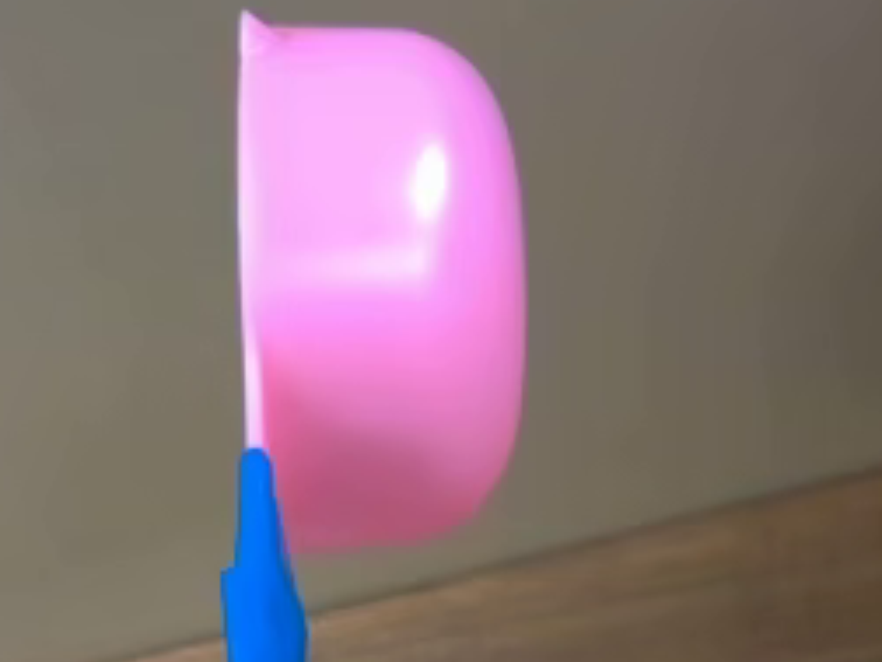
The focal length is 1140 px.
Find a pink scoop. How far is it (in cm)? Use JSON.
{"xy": [379, 197], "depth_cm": 13.2}
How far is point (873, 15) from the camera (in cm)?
43.7
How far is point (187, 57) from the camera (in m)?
0.44
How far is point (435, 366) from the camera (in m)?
0.13
